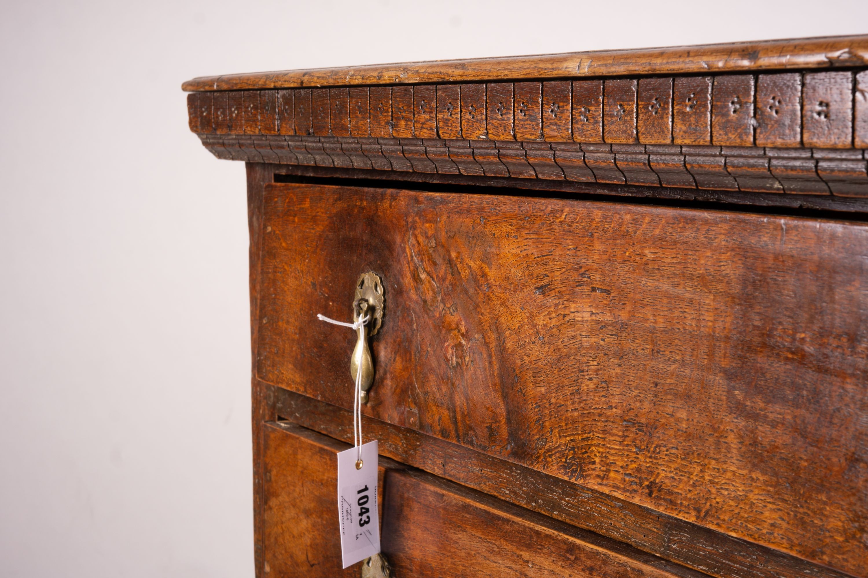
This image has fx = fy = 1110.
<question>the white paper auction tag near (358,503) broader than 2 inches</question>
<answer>no</answer>
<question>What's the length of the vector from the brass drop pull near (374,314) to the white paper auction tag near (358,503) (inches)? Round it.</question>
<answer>4 inches</answer>
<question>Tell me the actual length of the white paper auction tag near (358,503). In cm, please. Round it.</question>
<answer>6 centimeters</answer>
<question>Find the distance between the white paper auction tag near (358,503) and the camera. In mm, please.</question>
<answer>544 millimeters</answer>
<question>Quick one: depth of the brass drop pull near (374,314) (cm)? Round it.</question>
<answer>53 centimeters</answer>
